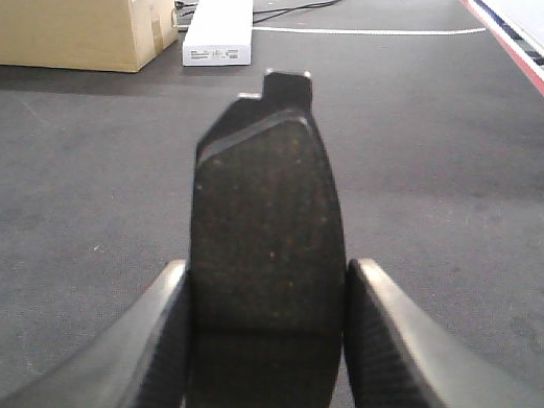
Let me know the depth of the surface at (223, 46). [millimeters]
1019 millimeters
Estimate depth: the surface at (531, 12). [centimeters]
110.1 centimeters
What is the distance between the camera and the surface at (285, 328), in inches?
4.8 inches
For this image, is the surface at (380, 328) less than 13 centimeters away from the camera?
yes
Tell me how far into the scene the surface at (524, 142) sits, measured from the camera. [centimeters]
74.6 centimeters
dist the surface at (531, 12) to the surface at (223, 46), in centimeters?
67.2 centimeters
